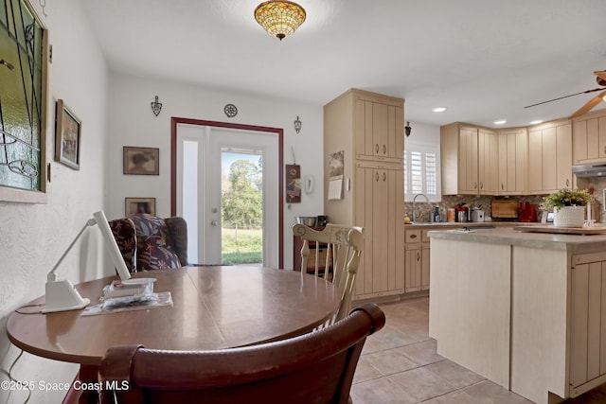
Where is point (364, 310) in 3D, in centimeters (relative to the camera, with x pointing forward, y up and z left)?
(48, -17, -10)

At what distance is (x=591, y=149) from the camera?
412 cm

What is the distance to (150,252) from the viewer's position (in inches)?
91.9

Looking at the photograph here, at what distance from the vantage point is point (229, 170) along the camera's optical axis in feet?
11.5

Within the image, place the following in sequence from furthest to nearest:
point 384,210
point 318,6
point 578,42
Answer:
1. point 384,210
2. point 578,42
3. point 318,6

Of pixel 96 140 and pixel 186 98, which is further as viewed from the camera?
pixel 186 98

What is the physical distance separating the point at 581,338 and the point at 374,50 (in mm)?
2422

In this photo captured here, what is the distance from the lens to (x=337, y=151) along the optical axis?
3730 millimetres

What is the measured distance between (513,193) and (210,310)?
5410 mm

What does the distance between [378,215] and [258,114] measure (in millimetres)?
1851

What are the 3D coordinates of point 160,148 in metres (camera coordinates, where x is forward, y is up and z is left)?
(3.17, 0.56, 1.48)

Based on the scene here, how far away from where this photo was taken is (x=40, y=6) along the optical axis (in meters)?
1.31

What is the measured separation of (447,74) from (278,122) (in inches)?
74.2

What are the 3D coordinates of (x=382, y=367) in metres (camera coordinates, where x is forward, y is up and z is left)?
(2.20, -1.19, -0.57)

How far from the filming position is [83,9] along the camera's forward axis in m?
2.01

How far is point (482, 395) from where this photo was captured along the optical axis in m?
1.86

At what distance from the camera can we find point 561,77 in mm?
3039

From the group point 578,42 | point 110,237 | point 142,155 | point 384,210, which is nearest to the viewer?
point 110,237

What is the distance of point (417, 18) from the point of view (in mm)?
2137

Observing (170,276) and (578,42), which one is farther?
(578,42)

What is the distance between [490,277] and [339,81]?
2.31m

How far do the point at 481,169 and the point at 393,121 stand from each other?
209 cm
